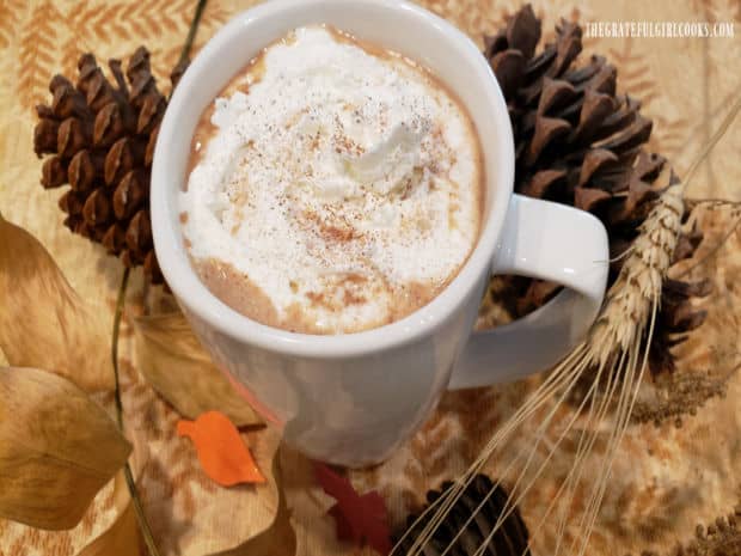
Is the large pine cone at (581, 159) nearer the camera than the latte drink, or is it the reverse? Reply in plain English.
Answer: In the comparison between the large pine cone at (581, 159) and the latte drink, the closer to the camera is the latte drink.
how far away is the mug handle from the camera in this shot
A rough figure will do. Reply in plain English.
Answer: The estimated depth of the mug handle from the camera is 358mm.
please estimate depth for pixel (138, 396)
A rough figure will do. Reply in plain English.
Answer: The depth of pixel (138, 396) is 407mm.
